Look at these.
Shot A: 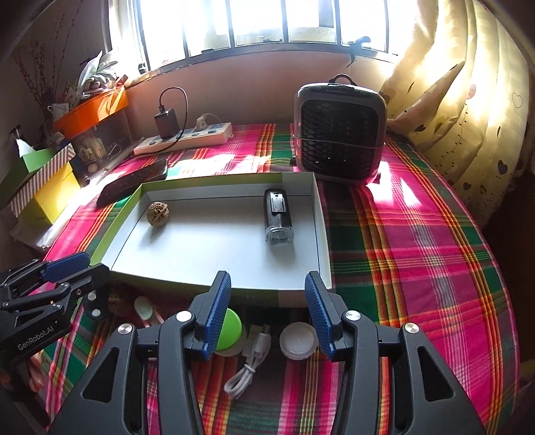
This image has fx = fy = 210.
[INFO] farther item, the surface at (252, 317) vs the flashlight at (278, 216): The flashlight at (278, 216).
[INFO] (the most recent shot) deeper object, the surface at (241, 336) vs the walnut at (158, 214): The walnut at (158, 214).
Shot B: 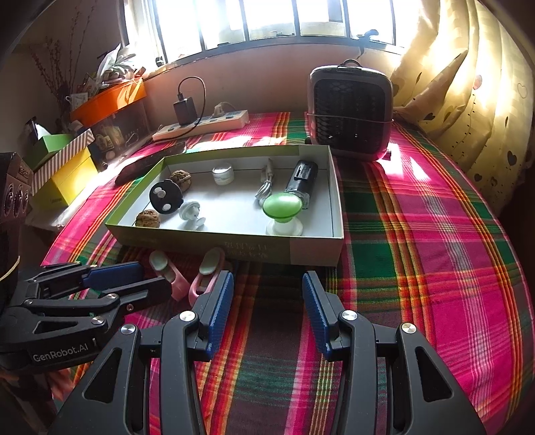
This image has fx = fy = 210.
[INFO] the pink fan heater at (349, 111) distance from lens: 21.5 cm.
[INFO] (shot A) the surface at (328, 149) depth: 23.1 cm.
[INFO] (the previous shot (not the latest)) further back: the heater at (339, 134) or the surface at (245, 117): The surface at (245, 117).
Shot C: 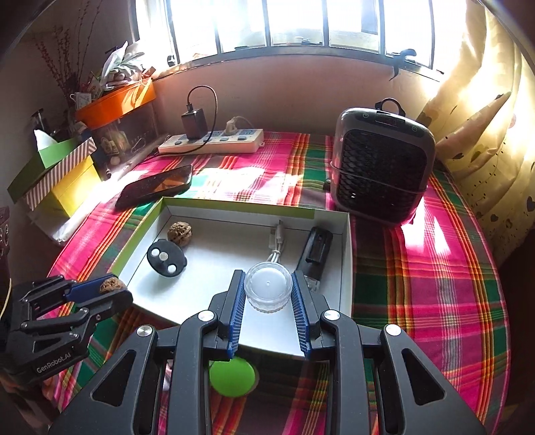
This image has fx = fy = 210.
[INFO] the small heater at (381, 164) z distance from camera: 18.1 cm.
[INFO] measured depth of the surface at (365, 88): 36.1 cm.
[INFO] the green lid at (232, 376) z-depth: 11.4 cm.
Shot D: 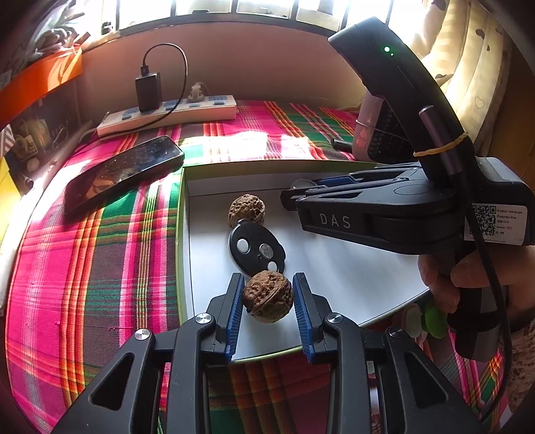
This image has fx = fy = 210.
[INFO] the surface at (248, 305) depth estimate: 10.8 cm.
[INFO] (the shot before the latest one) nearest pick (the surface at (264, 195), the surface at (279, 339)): The surface at (279, 339).
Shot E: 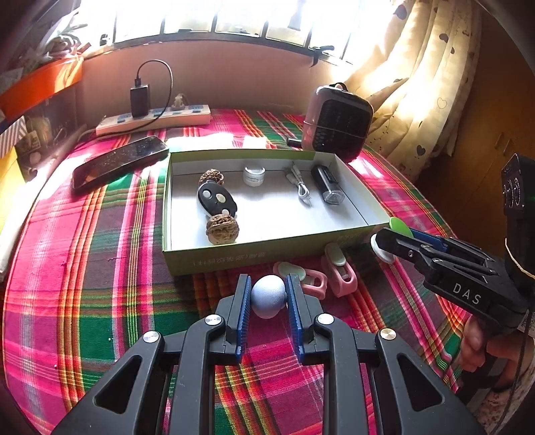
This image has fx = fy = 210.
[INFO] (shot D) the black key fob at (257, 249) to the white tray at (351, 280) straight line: 7.9 cm.
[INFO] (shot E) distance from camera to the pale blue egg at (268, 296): 10.5 cm.
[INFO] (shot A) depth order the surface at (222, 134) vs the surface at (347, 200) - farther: The surface at (222, 134).
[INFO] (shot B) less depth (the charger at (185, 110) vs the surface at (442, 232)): The surface at (442, 232).
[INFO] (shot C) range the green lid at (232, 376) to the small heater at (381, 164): 23.0 cm.
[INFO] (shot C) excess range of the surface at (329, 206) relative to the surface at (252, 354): 11.4 cm.
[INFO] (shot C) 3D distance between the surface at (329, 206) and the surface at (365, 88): 34.2 cm.
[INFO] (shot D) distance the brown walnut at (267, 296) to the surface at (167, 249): 8.8 cm.
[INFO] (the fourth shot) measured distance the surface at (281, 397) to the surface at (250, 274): 8.1 cm.
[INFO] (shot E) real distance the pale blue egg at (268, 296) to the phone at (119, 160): 27.9 cm.
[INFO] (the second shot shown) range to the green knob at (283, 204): 16.4 cm.
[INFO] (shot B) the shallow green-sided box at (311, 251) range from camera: 14.4 cm.
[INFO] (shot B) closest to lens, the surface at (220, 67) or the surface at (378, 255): The surface at (378, 255).
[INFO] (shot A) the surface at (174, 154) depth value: 40.1 cm.
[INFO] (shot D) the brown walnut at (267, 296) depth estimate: 10.7 cm.
